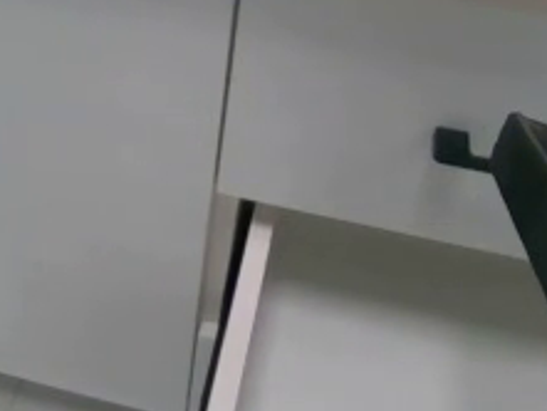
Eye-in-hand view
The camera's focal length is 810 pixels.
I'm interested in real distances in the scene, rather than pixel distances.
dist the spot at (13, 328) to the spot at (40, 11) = 18 inches
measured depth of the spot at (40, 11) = 20 inches
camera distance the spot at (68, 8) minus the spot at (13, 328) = -14 inches
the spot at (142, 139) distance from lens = 23 inches
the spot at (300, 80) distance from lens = 21 inches
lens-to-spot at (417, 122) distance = 21 inches
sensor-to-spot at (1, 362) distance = 37 inches
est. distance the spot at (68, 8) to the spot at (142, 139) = 5 inches
